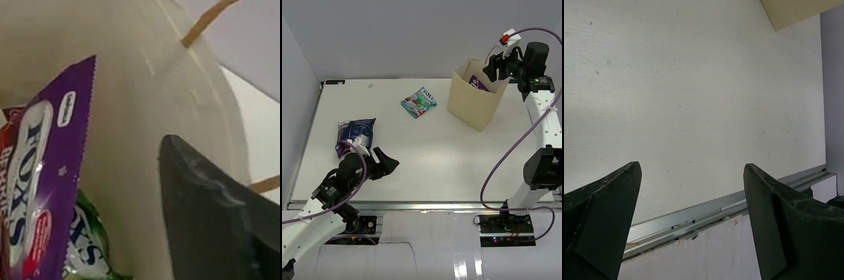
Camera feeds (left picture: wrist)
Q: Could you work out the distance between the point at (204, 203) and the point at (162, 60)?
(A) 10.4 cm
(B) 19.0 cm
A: (B) 19.0 cm
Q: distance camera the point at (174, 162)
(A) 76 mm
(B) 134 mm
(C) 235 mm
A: (B) 134 mm
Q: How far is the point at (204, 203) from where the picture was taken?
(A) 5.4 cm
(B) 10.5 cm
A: (B) 10.5 cm
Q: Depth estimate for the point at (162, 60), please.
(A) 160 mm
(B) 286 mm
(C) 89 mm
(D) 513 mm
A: (B) 286 mm
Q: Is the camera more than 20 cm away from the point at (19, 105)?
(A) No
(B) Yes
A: (B) Yes
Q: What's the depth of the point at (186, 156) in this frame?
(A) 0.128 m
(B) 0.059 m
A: (A) 0.128 m
